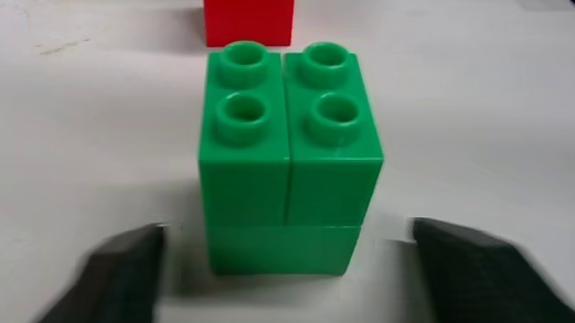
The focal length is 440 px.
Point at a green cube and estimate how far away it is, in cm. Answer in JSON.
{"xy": [245, 154], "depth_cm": 7.4}
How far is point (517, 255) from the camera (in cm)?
7.5
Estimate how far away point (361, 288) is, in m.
0.096
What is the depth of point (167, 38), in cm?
15.9
